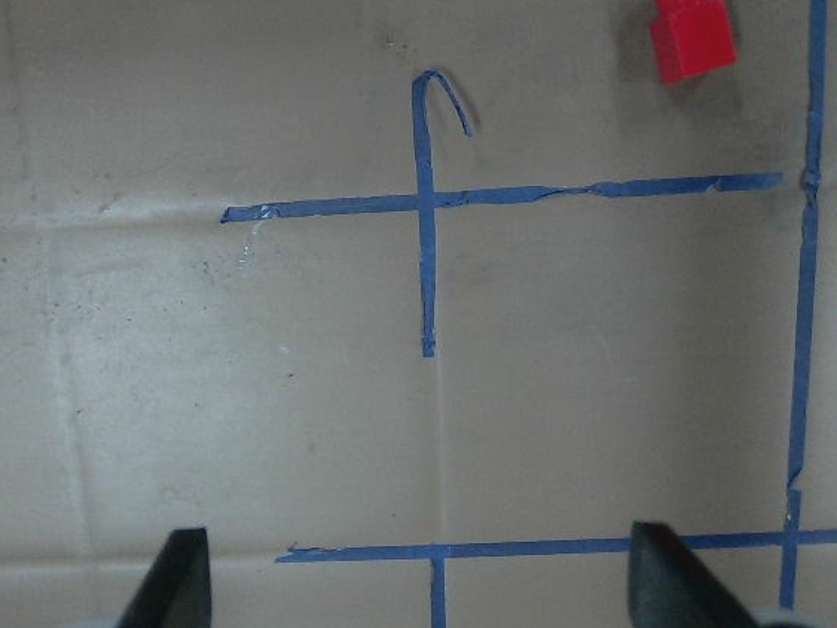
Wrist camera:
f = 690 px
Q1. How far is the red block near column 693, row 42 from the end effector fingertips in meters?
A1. 0.345 m

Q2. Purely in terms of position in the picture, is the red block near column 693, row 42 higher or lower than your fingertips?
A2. higher

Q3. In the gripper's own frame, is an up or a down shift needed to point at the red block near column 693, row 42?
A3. up

